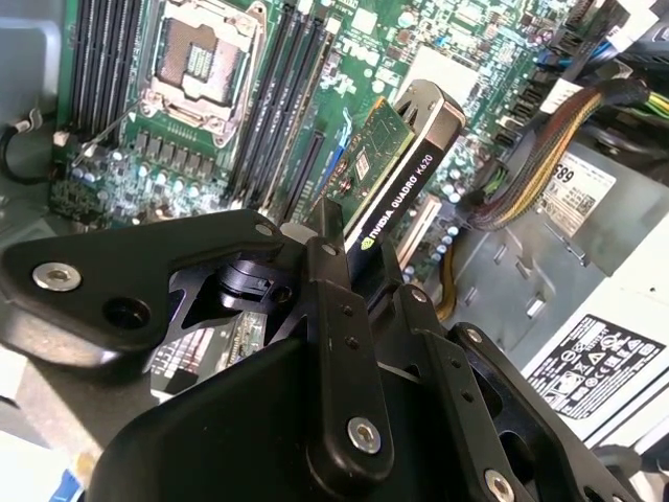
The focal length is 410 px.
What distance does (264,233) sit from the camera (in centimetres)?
11.1

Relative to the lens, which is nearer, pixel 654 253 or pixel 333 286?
pixel 333 286

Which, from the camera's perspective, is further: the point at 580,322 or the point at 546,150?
the point at 546,150

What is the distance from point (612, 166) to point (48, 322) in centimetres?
25.6

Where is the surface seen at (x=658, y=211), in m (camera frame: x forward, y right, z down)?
(0.185, 0.147, -0.017)

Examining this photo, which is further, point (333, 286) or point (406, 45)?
point (406, 45)

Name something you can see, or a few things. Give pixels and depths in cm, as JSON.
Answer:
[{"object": "gpu", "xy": [402, 173], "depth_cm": 12.7}]

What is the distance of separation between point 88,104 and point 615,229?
13.67 inches

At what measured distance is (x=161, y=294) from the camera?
74 millimetres

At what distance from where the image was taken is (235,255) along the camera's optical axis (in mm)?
99

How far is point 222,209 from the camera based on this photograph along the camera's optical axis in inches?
13.17

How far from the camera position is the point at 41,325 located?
2.37 inches

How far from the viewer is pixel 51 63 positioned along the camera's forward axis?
0.285 metres

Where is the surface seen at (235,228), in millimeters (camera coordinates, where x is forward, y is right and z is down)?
(105, -25, -5)

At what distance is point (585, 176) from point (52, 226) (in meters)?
0.370

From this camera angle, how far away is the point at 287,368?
78mm

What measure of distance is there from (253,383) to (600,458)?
59.8cm

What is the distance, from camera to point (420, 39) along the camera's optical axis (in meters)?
0.275
